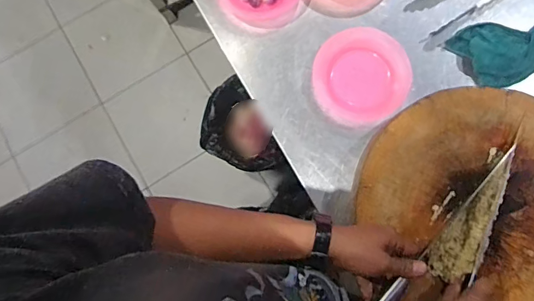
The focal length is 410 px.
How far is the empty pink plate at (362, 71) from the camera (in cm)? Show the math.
Edges: (311, 77), (413, 77)
Physical size ≈ 18.6 cm
Size in pixels = 413 - 311 = 102 px
Distance = focal length · physical size / size in pixels = 410 · 18.6 / 102 = 74.8 cm
